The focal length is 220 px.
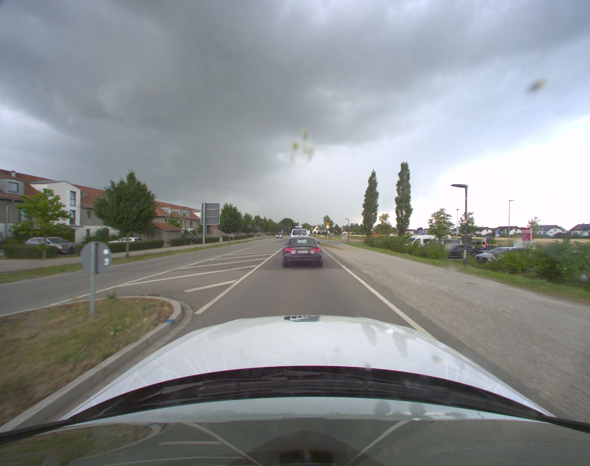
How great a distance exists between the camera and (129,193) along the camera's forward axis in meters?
17.2

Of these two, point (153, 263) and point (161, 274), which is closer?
point (161, 274)

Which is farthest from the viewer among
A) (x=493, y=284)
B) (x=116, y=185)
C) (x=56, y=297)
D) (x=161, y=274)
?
(x=116, y=185)

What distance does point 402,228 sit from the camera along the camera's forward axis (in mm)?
47822

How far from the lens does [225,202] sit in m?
41.6

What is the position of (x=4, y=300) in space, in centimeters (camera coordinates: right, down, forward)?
(-696, 161, 522)

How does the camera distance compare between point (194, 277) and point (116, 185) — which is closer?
point (194, 277)

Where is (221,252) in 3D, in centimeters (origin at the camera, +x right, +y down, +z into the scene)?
(-649, 169, 1844)

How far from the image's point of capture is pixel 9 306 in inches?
190

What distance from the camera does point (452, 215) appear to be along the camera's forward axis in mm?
19703

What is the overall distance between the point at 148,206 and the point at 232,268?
43.8ft

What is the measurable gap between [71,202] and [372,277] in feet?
154

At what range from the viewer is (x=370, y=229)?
159 ft

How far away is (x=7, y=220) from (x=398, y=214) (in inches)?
2369

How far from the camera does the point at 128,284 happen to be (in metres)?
6.86

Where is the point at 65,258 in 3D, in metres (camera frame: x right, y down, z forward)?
(-18.60, 2.12, 17.60)

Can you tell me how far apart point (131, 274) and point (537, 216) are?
69.0m

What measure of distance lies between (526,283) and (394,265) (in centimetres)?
482

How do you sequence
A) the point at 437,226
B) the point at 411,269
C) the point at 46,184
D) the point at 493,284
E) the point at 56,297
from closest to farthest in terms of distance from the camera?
the point at 56,297 < the point at 493,284 < the point at 411,269 < the point at 437,226 < the point at 46,184

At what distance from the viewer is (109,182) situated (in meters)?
17.1

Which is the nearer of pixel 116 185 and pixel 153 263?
pixel 153 263

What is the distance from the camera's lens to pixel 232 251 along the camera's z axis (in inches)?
739

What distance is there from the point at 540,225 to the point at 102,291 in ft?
229
